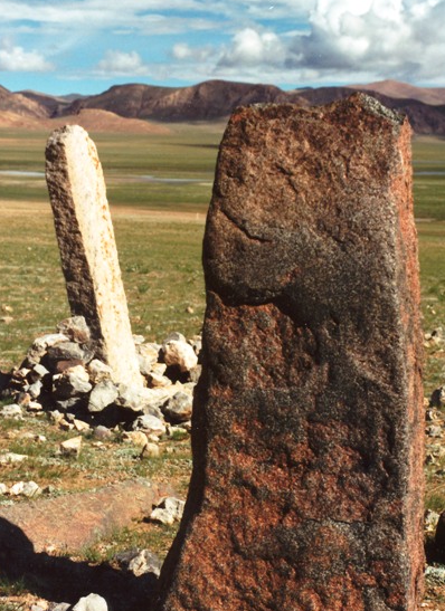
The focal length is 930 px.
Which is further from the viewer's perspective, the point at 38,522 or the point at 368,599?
the point at 38,522

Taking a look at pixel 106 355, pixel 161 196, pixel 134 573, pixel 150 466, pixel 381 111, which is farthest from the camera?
pixel 161 196

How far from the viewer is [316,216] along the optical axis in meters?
5.71

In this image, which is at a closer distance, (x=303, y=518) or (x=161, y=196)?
(x=303, y=518)

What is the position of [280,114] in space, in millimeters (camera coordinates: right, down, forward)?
(362, -1202, 5861)

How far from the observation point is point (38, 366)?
12.8 m

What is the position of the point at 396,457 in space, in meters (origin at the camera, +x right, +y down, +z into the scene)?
(1.06, 0.93, 5.67)

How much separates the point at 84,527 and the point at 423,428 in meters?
3.19

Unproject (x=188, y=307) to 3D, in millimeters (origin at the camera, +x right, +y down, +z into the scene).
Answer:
(-772, 50, 21152)

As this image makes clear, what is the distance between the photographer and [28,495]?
897 centimetres

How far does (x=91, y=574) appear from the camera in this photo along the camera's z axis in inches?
280

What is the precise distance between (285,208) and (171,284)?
63.8 ft

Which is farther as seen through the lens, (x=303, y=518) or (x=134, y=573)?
(x=134, y=573)

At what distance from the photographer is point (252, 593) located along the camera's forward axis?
5.97 meters

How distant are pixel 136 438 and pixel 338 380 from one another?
5824 mm

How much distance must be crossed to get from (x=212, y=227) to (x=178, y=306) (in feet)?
51.1

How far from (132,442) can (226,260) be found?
560 centimetres

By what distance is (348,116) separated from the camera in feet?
18.6

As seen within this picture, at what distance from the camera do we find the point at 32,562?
7197 millimetres

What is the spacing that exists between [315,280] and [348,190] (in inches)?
23.1

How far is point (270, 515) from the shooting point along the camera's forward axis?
5.94 metres

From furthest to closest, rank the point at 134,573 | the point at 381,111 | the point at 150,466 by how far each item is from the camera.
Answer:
the point at 150,466, the point at 134,573, the point at 381,111

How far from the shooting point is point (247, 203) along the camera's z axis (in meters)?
5.85
